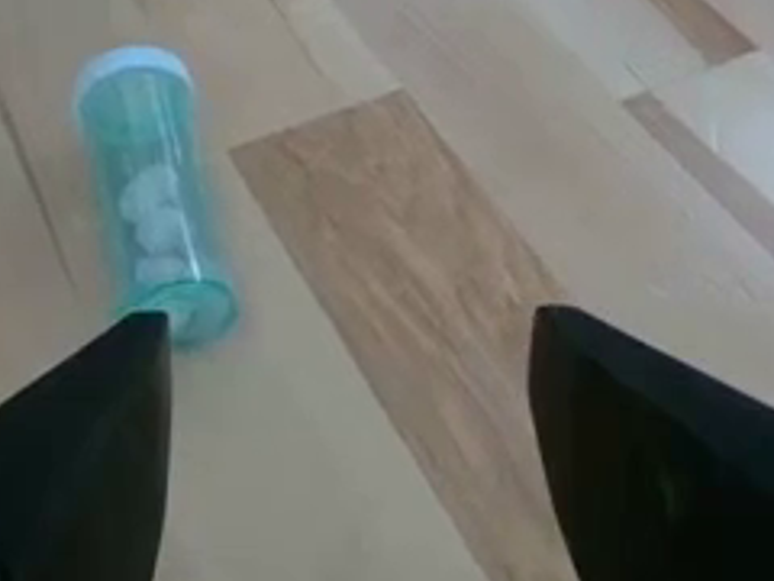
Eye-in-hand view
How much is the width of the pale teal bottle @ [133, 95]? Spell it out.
one inch
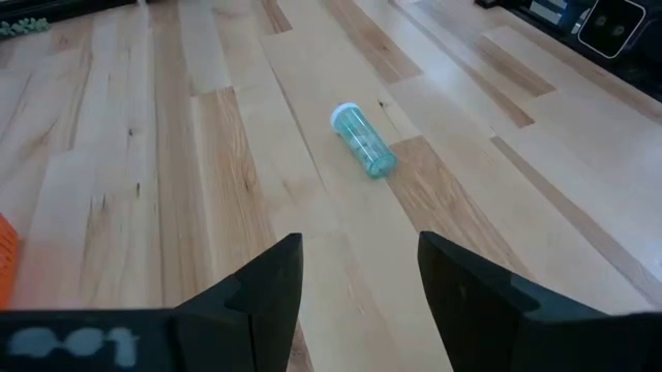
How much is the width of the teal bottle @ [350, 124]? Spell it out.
one inch
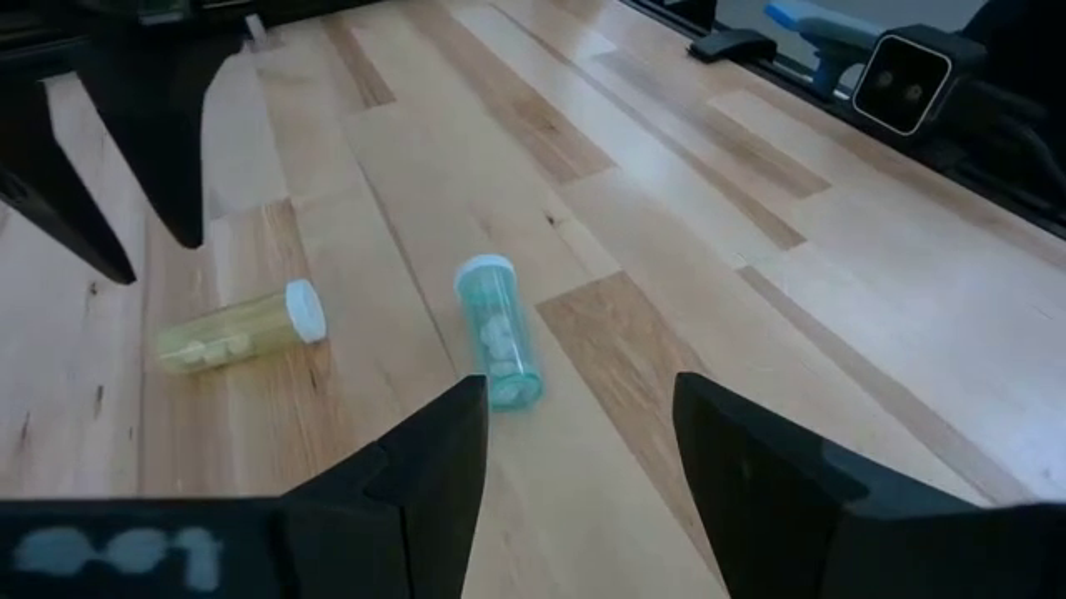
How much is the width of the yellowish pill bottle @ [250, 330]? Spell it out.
one inch
